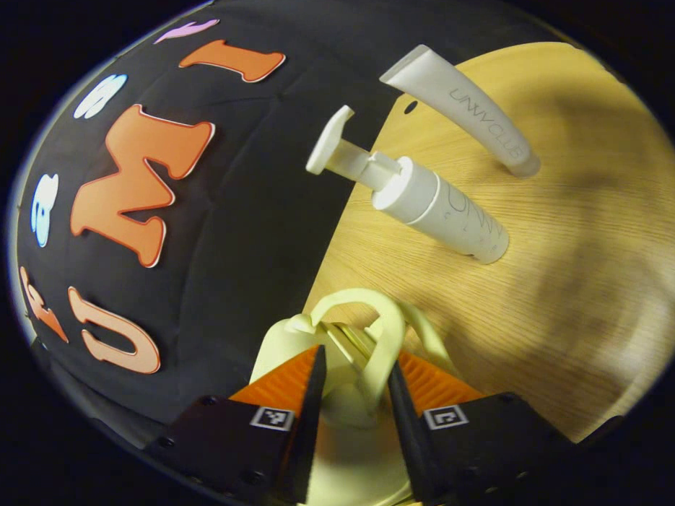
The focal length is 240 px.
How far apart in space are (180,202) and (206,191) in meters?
0.071

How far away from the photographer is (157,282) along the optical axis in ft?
1.409

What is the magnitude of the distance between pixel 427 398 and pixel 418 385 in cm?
1.2

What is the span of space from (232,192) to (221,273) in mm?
217

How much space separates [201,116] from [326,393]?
62.6 centimetres

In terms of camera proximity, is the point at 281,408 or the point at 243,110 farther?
the point at 243,110

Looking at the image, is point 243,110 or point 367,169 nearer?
point 367,169

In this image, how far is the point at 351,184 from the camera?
0.608 metres

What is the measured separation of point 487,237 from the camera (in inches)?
6.94

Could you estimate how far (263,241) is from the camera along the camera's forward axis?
1.770 feet

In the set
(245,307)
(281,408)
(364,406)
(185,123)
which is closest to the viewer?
(281,408)

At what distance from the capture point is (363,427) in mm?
91

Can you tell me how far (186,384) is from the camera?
0.496 m

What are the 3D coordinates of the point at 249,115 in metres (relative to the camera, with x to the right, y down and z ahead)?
(-0.215, -0.367, 0.428)

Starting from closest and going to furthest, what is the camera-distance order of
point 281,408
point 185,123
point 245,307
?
point 281,408, point 185,123, point 245,307

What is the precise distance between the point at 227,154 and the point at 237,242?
24.1 centimetres

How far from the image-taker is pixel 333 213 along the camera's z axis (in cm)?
60.6

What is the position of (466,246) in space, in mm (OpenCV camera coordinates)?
(114, -7, 183)

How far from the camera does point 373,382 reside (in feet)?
0.350

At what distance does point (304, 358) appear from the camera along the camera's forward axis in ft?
0.394

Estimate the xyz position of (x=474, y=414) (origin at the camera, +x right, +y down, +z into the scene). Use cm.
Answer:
(4.6, 6.4, 5.0)

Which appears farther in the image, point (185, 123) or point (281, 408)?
point (185, 123)

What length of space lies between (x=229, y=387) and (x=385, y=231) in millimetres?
708
